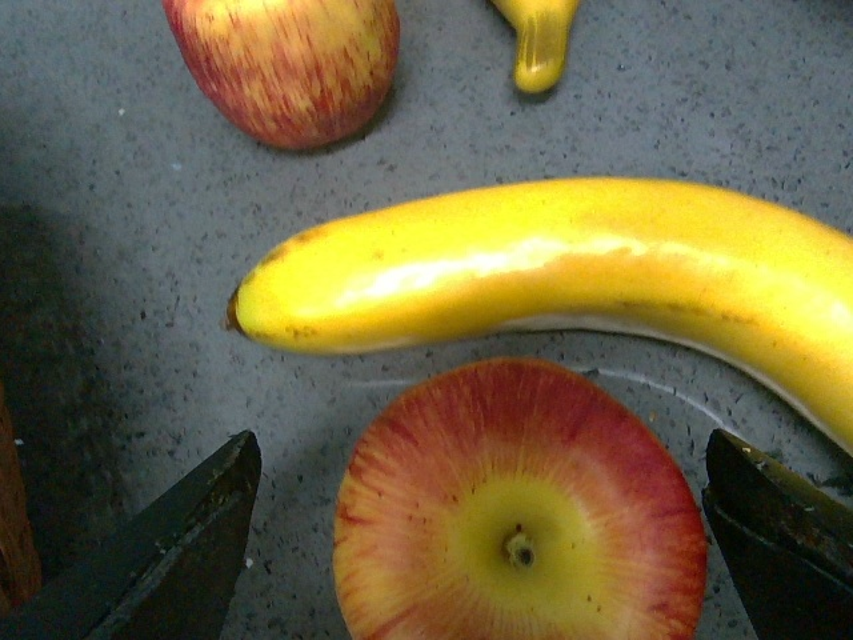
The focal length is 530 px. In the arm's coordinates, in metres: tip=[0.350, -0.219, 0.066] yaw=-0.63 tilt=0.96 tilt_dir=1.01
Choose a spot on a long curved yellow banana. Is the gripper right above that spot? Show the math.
Long curved yellow banana: pixel (560, 260)
Where the gripper would land: (472, 439)
Gap right in the image: about 0.022 m
Gap up in the image: about 0.046 m
Image right, in the arm's axes = (cos(yaw), sin(yaw)) = (cos(-0.63), sin(-0.63)) = (0.808, -0.589)
Image up, in the arm's axes = (-sin(yaw), cos(yaw)) = (0.589, 0.808)
Move = gap right * image right + gap up * image up = 0.022 * (0.808, -0.589) + 0.046 * (0.589, 0.808) = (0.045, 0.024) m
New position = tip + move = (0.350, -0.219) + (0.045, 0.024) = (0.395, -0.195) m
Distance to move = sqrt(0.045^2 + 0.024^2) = 0.051 m
Lined up (within 0.02 m)? 0.051 >= 0.02, so no
